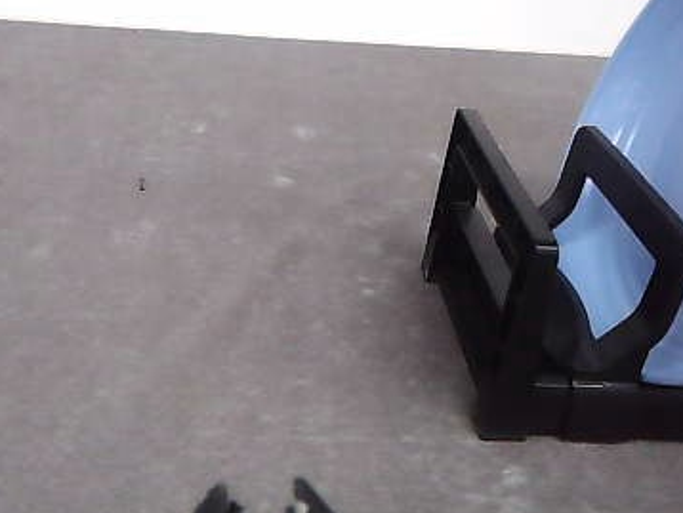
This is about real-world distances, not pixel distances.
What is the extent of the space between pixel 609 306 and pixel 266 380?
0.458ft

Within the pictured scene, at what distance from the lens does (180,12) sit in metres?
0.699

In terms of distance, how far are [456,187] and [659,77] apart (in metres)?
0.106

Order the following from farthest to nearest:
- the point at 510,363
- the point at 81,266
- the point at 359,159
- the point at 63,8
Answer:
the point at 63,8 → the point at 359,159 → the point at 81,266 → the point at 510,363

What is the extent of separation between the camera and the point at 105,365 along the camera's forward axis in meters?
0.323

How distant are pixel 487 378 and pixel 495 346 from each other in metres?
0.017

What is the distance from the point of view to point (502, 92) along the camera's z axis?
65.5cm

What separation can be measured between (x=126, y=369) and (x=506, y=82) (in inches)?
17.37

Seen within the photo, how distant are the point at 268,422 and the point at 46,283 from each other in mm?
128

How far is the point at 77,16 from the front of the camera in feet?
2.273

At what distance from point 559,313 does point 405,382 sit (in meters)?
0.066

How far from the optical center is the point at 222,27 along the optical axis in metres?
0.709

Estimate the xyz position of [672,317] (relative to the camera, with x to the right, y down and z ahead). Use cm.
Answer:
(11.1, 2.1, 30.6)

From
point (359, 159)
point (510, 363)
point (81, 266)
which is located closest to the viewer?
point (510, 363)

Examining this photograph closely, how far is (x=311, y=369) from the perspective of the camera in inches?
13.32

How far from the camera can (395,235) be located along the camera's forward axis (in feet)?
1.456

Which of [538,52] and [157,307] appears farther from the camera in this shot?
[538,52]

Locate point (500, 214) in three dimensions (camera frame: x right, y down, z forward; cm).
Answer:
(5.6, -1.5, 31.6)

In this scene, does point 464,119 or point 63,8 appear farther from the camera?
point 63,8

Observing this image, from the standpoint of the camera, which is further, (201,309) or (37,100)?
(37,100)

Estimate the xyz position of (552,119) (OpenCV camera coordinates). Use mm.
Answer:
(143, -93, 616)

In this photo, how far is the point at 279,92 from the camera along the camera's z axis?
1.993 feet

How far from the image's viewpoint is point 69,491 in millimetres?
266
